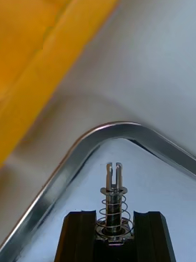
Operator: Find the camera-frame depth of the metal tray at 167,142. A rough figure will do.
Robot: About 19 centimetres
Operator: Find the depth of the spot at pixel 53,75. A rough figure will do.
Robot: About 13 centimetres
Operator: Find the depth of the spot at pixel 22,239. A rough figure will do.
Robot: About 22 centimetres
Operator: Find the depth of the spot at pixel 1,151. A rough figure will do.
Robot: About 14 centimetres
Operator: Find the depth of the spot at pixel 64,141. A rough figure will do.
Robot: About 22 centimetres
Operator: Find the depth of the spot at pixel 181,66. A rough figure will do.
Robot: About 20 centimetres
